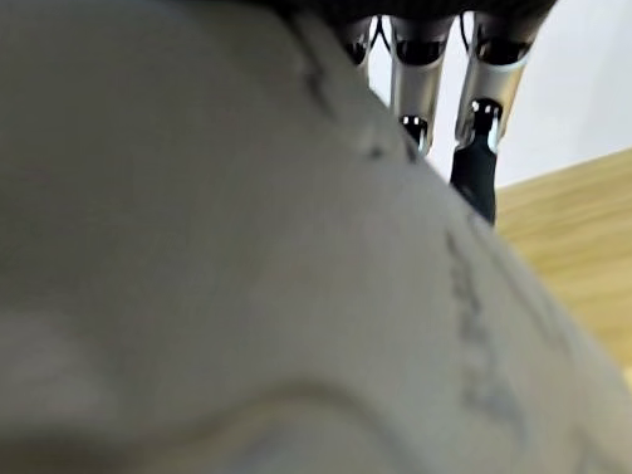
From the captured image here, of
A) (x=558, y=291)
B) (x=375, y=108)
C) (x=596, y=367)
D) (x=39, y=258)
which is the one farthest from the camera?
(x=558, y=291)

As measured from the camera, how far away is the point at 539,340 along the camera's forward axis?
8.2cm

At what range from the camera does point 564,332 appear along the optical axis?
3.64 inches

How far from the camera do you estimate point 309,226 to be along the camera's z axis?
0.051 meters

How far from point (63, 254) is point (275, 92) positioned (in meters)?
0.031

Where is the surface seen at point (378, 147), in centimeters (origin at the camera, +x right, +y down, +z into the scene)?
(1.0, -1.4, 6.1)

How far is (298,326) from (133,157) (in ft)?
0.092

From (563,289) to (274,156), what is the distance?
14.1 cm

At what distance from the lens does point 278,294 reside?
47 mm

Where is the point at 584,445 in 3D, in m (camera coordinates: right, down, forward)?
(0.058, 0.045, 0.082)

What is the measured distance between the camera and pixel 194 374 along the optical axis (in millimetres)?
46

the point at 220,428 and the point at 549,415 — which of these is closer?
the point at 220,428

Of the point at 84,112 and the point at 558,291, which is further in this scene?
the point at 558,291

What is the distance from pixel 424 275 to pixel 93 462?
0.159ft

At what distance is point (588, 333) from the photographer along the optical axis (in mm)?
115

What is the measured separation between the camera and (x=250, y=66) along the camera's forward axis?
0.051 metres

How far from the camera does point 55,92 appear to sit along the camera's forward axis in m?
0.044

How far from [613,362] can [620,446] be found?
2.8 cm

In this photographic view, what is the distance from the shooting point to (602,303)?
5.28 inches

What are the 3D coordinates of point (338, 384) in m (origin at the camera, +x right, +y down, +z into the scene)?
(0.003, 0.018, 0.048)

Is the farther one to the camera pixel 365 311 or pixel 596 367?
pixel 596 367

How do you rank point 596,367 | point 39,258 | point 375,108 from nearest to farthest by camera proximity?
point 39,258 → point 375,108 → point 596,367

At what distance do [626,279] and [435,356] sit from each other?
117 mm
